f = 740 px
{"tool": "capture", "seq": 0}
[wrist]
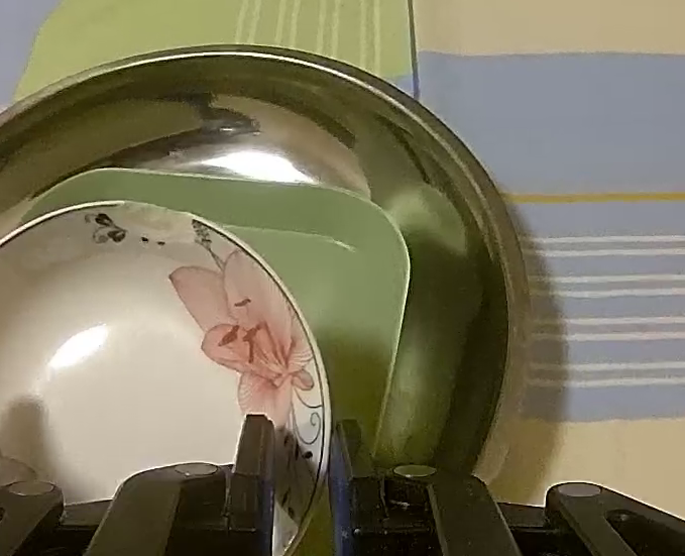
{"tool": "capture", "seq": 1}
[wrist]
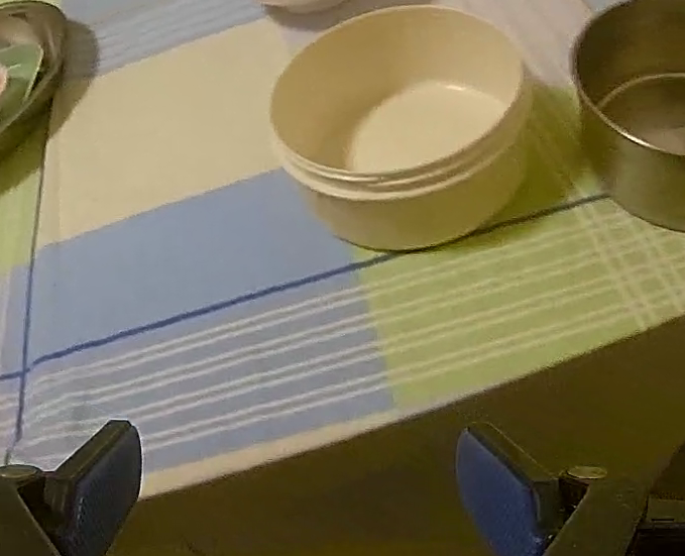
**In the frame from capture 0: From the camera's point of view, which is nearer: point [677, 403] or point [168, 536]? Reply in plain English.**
Point [168, 536], I think.

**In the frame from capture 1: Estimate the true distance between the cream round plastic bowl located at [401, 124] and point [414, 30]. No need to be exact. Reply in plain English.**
Roughly 2 inches in a straight line.

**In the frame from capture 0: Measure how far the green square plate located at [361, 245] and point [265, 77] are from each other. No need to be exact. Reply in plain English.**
It comes to 3 inches.

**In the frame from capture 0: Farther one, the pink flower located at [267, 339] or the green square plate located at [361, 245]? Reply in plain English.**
Probably the green square plate.

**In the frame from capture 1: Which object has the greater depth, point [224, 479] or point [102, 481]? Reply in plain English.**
Farther: point [224, 479]

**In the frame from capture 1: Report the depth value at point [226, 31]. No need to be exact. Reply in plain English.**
It's roughly 19 inches from the lens.

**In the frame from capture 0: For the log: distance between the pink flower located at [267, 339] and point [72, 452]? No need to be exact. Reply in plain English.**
roughly 2 inches

